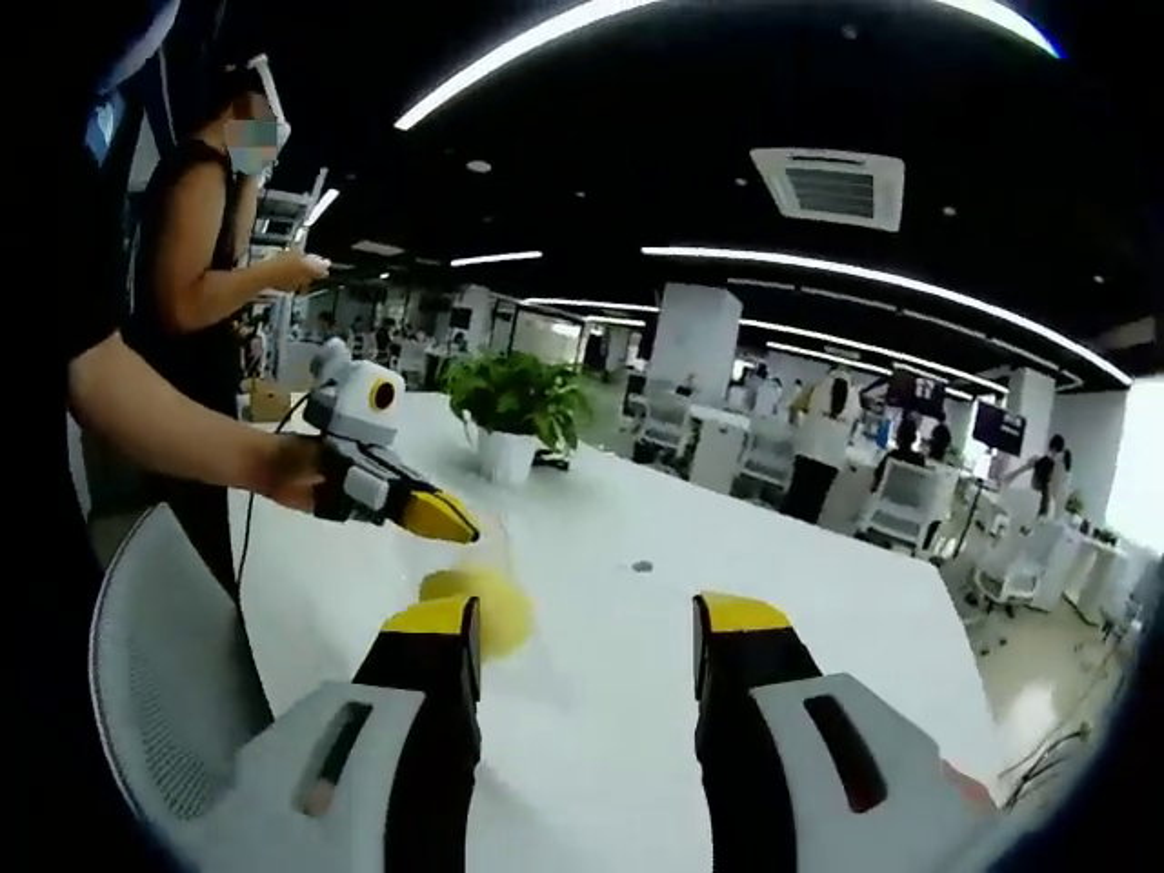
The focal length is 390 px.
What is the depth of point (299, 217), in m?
1.734
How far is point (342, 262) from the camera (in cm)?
511.3
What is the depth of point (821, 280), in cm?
407.4
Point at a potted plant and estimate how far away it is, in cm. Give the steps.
Position in the image: (522, 401)
Edge pixels: (476, 427), (578, 378)
Size in pixels = √((578 - 476)² + (427 - 378)²) = 113 px
True size ≈ 26.7 cm
Distance from the camera = focal length · true size / size in pixels = 390 · 26.7 / 113 = 92.2 cm
